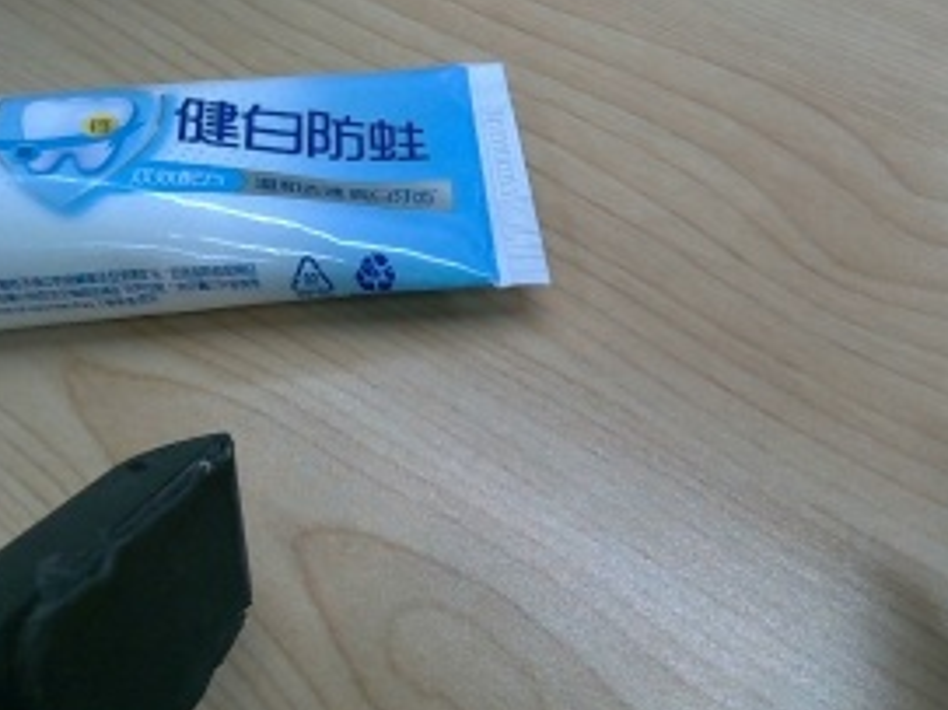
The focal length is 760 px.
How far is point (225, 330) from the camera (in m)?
0.14
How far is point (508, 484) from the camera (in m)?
0.12
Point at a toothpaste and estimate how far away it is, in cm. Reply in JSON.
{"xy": [159, 187], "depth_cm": 12.1}
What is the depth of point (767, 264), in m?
0.14
